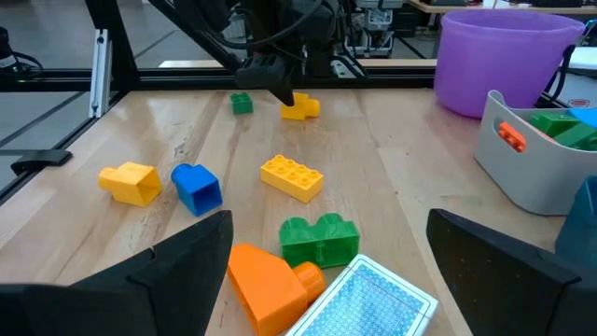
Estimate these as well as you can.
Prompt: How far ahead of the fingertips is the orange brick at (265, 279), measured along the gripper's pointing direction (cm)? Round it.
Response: About 7 cm

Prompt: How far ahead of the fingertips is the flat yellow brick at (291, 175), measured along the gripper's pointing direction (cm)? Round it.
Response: About 20 cm

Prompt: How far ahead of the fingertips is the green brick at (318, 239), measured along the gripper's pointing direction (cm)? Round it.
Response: About 11 cm

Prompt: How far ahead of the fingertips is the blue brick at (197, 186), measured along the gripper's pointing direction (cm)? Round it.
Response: About 17 cm

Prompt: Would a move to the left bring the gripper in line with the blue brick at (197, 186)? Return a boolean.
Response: True

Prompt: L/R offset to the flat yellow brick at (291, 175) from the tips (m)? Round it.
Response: Left: 0.02 m

